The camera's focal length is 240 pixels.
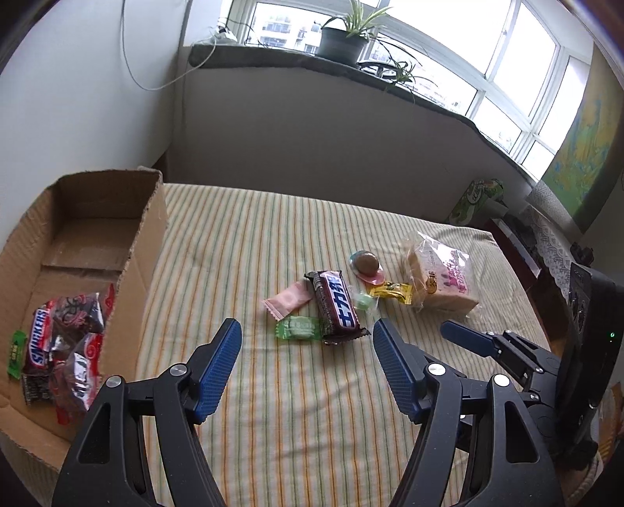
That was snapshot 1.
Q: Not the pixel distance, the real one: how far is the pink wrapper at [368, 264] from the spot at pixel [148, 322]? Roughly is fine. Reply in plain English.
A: Straight-line distance, the pink wrapper at [368, 264] to the spot at pixel [148, 322]: 0.22 metres.
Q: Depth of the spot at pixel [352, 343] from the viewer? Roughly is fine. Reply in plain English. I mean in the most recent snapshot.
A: From where the picture was taken, the spot at pixel [352, 343] is about 0.20 metres away.
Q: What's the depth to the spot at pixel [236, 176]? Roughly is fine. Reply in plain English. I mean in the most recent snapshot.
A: Judging by eye, the spot at pixel [236, 176] is 0.70 metres from the camera.
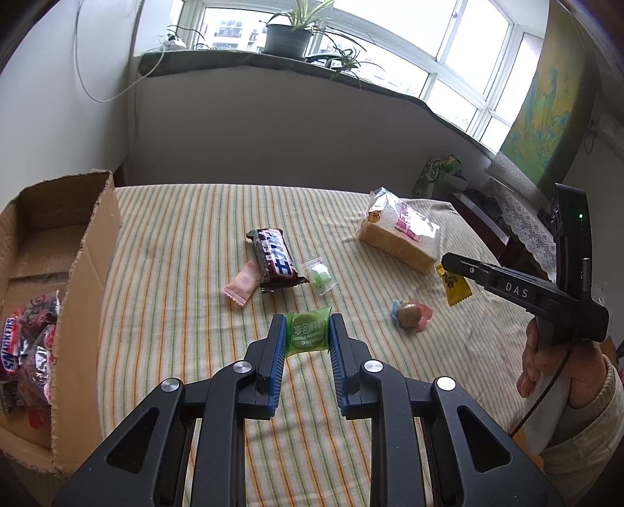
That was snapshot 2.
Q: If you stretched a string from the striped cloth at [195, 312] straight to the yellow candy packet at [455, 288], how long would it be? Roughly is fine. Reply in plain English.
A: The real-world distance between the striped cloth at [195, 312] and the yellow candy packet at [455, 288] is approximately 0.24 metres.
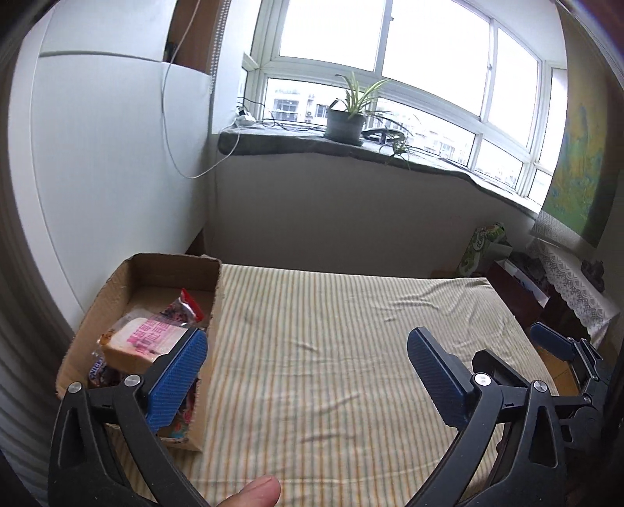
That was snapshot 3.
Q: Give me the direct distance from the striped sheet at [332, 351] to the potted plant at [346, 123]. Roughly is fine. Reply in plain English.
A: The potted plant at [346, 123] lies at a distance from the striped sheet at [332, 351] of about 0.71 metres.
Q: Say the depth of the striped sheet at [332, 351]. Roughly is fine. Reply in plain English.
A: The z-distance from the camera to the striped sheet at [332, 351] is 0.30 metres.
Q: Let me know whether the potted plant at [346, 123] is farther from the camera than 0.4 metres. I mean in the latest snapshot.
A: Yes
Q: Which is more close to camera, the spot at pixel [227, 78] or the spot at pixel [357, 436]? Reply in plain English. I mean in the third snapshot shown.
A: Of the spot at pixel [227, 78] and the spot at pixel [357, 436], nearest the camera position is the spot at pixel [357, 436].
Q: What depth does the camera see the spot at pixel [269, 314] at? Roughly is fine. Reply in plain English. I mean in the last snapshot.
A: In camera coordinates, the spot at pixel [269, 314] has a depth of 0.34 metres.
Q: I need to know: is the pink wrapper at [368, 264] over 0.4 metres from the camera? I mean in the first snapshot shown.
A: No
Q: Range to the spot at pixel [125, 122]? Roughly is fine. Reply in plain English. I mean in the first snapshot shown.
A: The photo places the spot at pixel [125, 122] at a depth of 0.31 metres.
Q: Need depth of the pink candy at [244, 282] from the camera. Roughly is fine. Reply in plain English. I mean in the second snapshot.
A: Relative to the camera, the pink candy at [244, 282] sits at a depth of 0.20 metres.
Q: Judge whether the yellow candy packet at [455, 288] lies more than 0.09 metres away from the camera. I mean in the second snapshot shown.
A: Yes
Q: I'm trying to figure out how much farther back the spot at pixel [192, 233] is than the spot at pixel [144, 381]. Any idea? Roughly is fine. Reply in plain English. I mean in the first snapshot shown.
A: The extra depth of the spot at pixel [192, 233] over the spot at pixel [144, 381] is 0.17 metres.
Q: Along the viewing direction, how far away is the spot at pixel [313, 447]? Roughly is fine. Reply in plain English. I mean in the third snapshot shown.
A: Looking through the camera, the spot at pixel [313, 447] is about 0.19 metres away.
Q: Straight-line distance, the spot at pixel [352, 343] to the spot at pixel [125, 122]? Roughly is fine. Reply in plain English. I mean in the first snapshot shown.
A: The segment joining the spot at pixel [352, 343] and the spot at pixel [125, 122] has a length of 0.54 metres.
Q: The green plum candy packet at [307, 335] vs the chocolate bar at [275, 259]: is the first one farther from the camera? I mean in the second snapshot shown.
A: No
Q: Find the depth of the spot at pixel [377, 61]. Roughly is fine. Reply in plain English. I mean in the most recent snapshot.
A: In camera coordinates, the spot at pixel [377, 61] has a depth of 1.04 metres.
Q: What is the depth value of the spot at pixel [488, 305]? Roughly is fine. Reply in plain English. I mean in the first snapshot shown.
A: Relative to the camera, the spot at pixel [488, 305] sits at a depth of 0.28 metres.
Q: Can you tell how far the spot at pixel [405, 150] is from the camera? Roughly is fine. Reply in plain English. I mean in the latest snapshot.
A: The spot at pixel [405, 150] has a depth from the camera of 0.66 metres.
